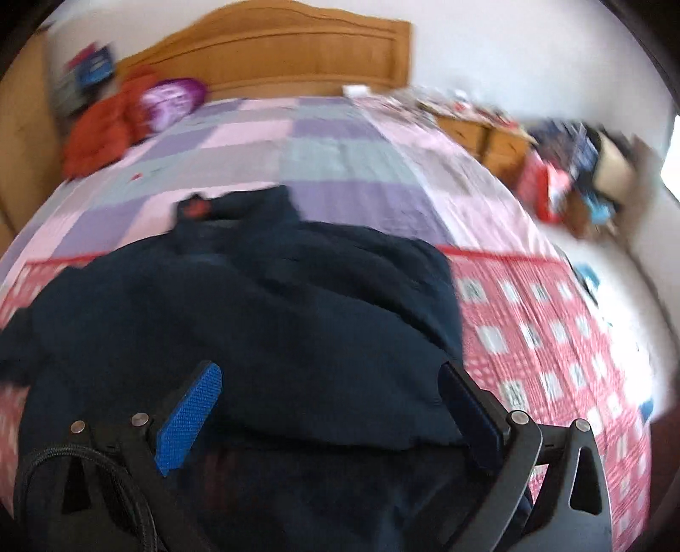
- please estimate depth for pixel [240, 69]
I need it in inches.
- About 46.1 in
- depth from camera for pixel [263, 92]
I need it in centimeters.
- About 132.2 cm
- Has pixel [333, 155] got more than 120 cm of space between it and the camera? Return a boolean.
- False
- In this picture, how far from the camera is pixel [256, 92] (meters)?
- About 1.314 m
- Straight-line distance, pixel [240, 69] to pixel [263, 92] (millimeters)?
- About 239 mm
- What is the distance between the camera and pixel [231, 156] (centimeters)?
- About 68.8 cm
